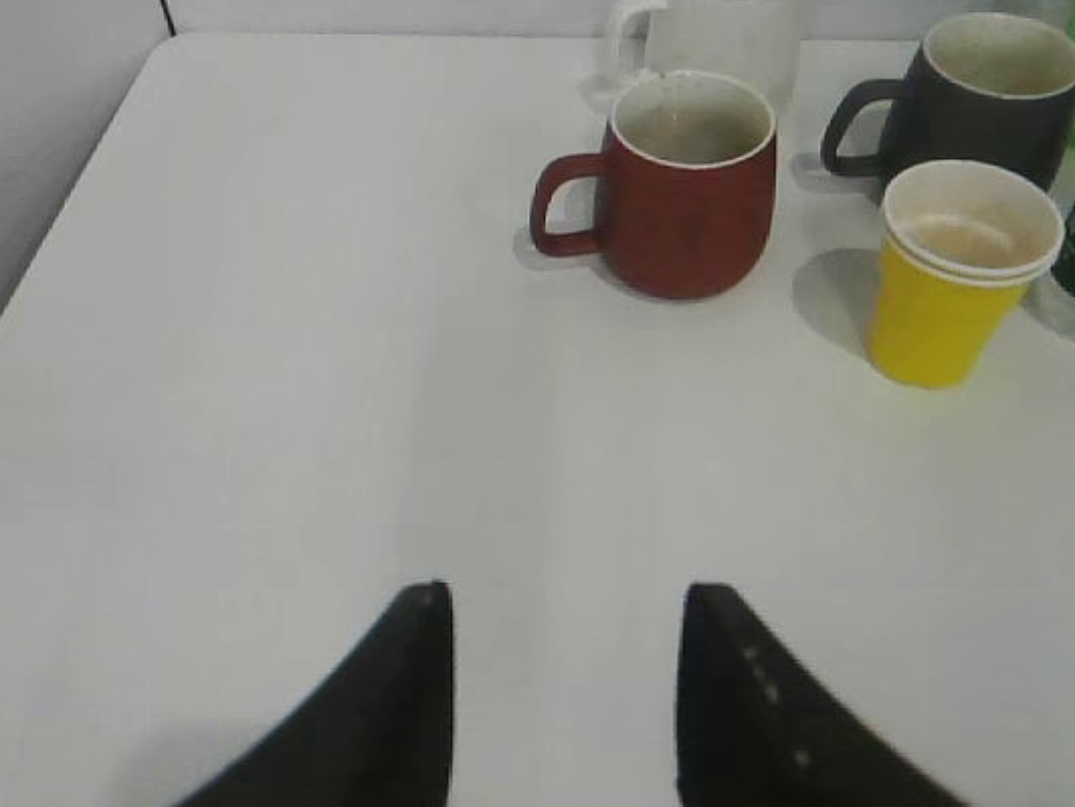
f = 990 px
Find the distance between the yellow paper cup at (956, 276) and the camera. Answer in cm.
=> 39.8 cm
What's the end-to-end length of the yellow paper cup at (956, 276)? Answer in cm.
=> 9.6 cm
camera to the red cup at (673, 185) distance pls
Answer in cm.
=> 44.5 cm
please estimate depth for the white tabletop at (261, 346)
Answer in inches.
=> 18.8 in
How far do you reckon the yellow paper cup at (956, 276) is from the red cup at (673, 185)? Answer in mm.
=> 125 mm
